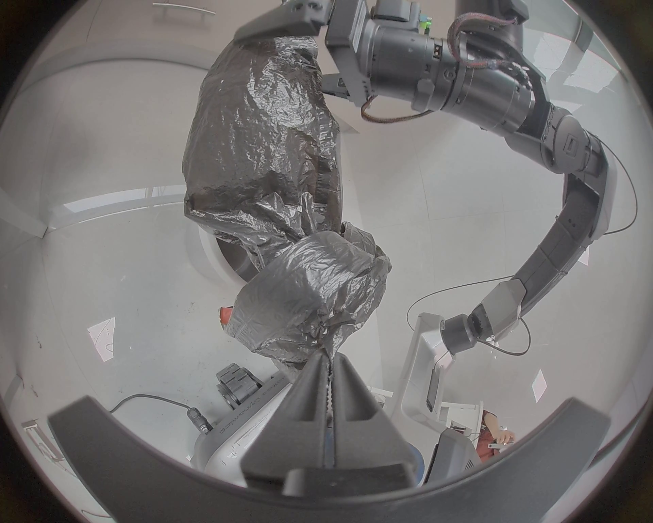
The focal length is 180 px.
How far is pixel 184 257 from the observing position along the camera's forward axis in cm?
31.7

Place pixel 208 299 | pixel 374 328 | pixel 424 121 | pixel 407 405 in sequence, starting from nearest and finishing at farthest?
pixel 407 405, pixel 208 299, pixel 424 121, pixel 374 328

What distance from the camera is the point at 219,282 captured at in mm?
381

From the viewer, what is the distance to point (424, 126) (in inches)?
27.27

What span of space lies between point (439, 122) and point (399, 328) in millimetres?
1224

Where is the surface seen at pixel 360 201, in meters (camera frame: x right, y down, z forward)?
(0.201, -0.362, 1.014)

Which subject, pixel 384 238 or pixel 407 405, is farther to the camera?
pixel 384 238

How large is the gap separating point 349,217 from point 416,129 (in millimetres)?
596

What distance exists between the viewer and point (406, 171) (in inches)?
32.28

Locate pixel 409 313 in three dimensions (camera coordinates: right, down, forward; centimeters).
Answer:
(51.2, 32.1, 101.1)

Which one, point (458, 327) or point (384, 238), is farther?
point (384, 238)

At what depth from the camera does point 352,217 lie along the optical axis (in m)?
0.950

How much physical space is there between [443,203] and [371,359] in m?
1.041

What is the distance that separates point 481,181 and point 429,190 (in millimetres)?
264

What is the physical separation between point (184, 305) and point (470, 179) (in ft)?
3.818

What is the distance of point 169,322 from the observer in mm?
275

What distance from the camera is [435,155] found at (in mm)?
713

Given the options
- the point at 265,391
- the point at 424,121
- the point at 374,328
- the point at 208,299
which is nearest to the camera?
the point at 265,391

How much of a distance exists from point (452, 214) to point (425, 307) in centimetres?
54.3

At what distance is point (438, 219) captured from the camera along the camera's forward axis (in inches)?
31.38

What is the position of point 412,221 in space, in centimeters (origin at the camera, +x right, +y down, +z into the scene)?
(45.9, -21.6, 87.4)

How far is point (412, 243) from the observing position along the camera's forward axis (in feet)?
2.971
